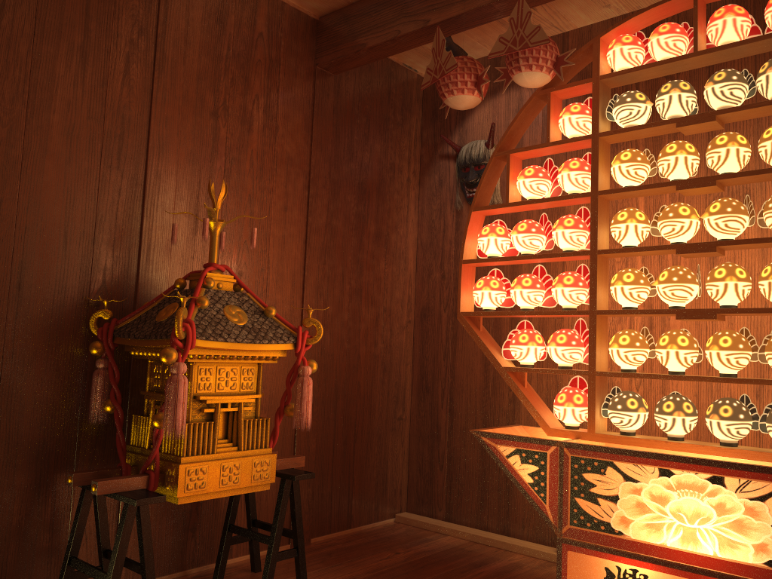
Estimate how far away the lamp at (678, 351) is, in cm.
226.7
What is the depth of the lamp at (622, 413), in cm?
235.4
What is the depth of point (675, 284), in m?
2.23
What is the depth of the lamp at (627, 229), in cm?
241.2
